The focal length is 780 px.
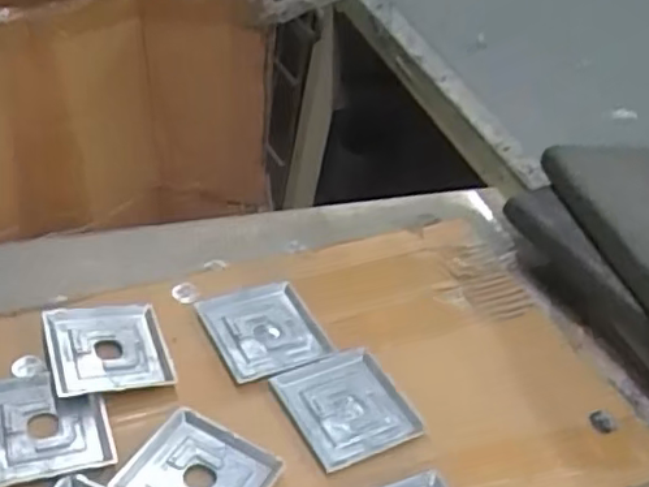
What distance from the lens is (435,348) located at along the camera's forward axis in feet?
2.15

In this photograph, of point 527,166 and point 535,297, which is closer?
point 535,297

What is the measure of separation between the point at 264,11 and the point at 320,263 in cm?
24.5

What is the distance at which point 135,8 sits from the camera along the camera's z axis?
2.473ft

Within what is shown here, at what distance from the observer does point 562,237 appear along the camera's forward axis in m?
0.70

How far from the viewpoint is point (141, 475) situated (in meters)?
0.51

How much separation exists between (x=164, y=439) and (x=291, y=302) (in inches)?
6.92

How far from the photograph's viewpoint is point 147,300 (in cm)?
63.7

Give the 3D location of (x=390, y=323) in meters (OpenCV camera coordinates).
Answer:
(0.054, 0.068, 0.670)

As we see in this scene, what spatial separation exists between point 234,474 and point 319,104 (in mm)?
737

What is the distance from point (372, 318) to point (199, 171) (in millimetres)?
311

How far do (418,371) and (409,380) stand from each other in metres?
0.01

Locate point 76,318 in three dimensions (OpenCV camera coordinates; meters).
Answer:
(-0.199, 0.059, 0.600)

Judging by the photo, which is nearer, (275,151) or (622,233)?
(622,233)

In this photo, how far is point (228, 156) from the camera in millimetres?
869

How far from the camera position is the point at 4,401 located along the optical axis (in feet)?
1.76

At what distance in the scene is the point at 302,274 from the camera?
69.6 centimetres

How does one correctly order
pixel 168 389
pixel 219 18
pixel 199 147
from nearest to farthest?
pixel 168 389 < pixel 219 18 < pixel 199 147

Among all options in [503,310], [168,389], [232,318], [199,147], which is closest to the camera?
[168,389]

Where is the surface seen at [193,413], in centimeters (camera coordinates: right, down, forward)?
(-9.7, 12.5, 55.8)

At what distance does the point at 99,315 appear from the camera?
1.983 feet

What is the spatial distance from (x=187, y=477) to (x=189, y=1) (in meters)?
0.47
